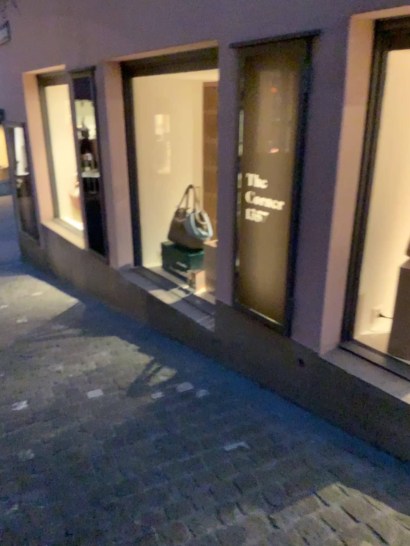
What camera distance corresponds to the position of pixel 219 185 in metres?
2.59

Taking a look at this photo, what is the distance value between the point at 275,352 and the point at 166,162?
2.32 meters

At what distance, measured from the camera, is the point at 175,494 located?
72.0 inches

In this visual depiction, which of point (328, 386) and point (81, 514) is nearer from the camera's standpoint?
point (81, 514)

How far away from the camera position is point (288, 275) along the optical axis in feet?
7.46

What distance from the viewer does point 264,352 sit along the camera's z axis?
8.44ft

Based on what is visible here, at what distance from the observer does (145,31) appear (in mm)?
2908

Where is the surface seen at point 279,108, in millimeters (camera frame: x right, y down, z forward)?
(345, -723, 2088)

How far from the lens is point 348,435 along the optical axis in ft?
7.04

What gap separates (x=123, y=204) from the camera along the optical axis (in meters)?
4.01

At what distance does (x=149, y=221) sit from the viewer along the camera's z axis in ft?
13.8

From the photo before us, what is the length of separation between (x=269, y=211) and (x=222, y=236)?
1.49ft

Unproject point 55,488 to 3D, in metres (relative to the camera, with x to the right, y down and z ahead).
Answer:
(-0.62, 0.93, 1.92)

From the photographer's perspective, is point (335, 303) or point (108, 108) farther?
point (108, 108)

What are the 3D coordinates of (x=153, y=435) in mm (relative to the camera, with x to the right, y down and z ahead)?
(-245, 820, 2229)

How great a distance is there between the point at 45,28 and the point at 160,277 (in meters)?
2.47

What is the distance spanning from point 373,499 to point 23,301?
3990mm

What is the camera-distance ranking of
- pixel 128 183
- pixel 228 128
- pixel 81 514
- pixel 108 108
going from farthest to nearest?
pixel 128 183 > pixel 108 108 > pixel 228 128 > pixel 81 514

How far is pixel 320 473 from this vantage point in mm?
1890

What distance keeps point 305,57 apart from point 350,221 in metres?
0.75

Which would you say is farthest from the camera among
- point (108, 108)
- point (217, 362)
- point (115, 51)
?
point (108, 108)

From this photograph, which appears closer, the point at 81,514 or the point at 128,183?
the point at 81,514

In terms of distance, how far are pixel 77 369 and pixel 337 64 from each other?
2367 millimetres
